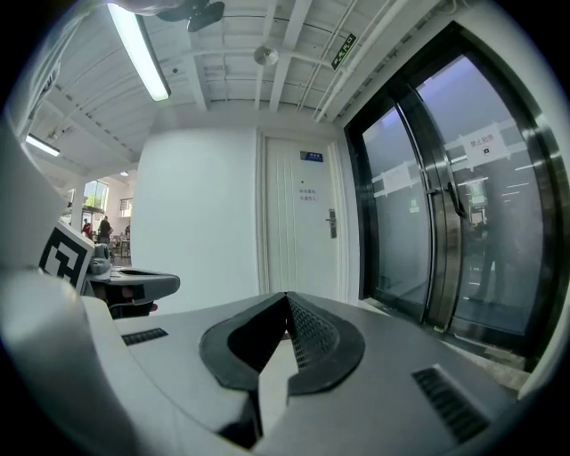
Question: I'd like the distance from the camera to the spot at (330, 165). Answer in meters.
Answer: Around 1.530 m.

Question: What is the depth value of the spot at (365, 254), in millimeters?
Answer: Around 1455 mm.

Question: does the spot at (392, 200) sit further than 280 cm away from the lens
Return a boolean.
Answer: False

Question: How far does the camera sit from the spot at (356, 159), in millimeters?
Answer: Around 1522 mm.

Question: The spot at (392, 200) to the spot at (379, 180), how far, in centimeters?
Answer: Around 29.3 cm.

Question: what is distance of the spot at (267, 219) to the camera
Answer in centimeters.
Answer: Around 133.2 cm.

